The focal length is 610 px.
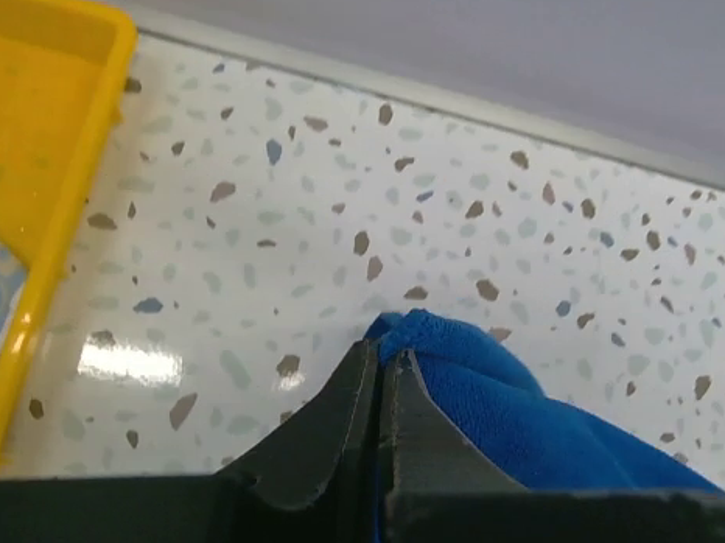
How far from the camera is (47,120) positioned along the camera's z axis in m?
0.470

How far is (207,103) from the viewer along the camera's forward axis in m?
0.500

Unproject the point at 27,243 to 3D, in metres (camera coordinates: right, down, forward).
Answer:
(-0.235, -0.020, 0.445)

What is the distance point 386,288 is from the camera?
0.491 m

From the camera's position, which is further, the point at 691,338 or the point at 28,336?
the point at 691,338

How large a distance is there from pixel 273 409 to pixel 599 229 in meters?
0.326

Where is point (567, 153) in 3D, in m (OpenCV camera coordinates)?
(0.191, -0.110, 0.550)

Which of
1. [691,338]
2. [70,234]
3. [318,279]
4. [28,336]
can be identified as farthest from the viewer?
[691,338]

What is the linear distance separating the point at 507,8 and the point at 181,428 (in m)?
0.390

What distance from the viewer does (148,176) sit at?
47.8 cm

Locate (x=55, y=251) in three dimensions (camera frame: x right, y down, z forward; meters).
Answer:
(-0.192, -0.013, 0.396)

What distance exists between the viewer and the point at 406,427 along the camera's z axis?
3.65 inches

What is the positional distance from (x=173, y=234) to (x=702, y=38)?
1.406 feet

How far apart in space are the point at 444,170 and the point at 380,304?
133mm

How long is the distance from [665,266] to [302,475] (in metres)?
0.549

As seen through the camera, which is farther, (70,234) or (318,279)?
(318,279)

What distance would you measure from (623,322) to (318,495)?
0.515 m

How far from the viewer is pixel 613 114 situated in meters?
0.547

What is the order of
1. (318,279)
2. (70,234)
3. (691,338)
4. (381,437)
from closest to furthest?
(381,437) < (70,234) < (318,279) < (691,338)

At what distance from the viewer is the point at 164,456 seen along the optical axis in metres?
0.436

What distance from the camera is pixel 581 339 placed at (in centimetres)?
51.0

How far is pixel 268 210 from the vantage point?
0.489m

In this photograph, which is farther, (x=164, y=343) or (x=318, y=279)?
(x=318, y=279)
